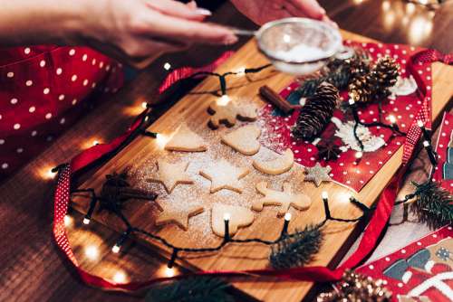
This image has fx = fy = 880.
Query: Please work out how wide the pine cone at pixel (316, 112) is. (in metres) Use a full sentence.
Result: A grasp on the pine cone at pixel (316, 112) requires a jaw opening of about 0.04 meters.
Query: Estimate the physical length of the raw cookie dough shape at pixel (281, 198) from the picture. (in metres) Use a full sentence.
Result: At full length, the raw cookie dough shape at pixel (281, 198) measures close to 0.08 meters.
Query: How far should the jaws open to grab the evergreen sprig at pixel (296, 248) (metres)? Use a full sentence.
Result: Edge to edge, the evergreen sprig at pixel (296, 248) spans 0.04 meters.
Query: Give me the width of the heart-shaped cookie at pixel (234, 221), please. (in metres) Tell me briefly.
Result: The heart-shaped cookie at pixel (234, 221) measures 0.06 meters across.
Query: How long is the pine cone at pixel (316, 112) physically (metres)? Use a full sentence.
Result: Physically, the pine cone at pixel (316, 112) is about 0.09 meters in length.
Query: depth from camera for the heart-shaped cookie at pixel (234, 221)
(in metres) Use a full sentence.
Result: The heart-shaped cookie at pixel (234, 221) is at a depth of 1.16 meters.
